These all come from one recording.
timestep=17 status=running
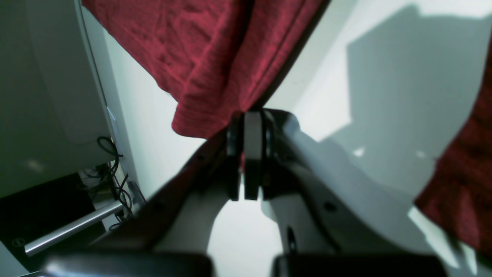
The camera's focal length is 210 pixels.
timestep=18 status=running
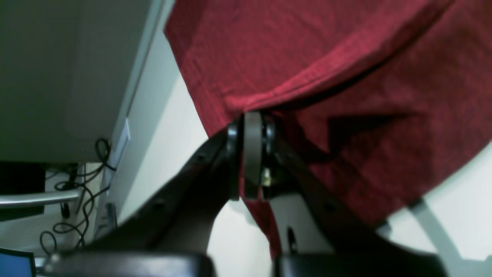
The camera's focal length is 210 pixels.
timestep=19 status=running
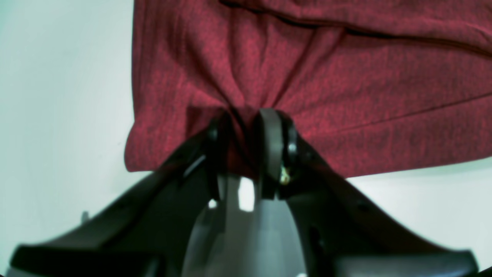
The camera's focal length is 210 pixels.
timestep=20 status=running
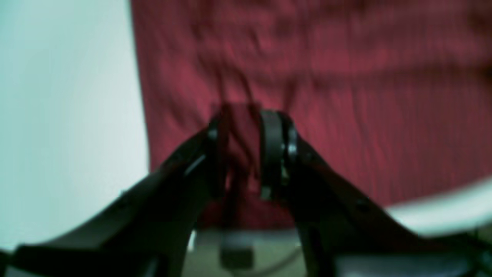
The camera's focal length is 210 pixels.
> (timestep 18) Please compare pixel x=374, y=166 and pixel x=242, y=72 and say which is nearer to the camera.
Pixel x=374, y=166.
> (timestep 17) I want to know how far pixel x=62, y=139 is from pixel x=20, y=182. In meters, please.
0.161 metres.
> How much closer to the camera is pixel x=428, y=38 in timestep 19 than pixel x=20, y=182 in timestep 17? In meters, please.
0.430 metres.
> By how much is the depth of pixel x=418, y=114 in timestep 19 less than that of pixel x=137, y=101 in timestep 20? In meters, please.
0.034 metres.
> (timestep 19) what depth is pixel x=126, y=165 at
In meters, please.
0.134 metres.
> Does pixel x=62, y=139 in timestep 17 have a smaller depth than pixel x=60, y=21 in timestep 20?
No.
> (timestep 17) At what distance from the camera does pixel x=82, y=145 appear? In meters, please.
0.611 metres.
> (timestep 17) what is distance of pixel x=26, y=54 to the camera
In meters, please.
0.444 metres.
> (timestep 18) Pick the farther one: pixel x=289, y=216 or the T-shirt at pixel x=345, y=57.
The T-shirt at pixel x=345, y=57.
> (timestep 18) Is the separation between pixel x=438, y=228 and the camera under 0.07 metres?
No.
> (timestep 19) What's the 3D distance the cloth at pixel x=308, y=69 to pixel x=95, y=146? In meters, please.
0.148 metres.
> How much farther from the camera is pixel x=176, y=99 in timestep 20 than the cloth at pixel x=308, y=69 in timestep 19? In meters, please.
0.024 metres.
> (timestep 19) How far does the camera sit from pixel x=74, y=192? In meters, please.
0.141 metres.
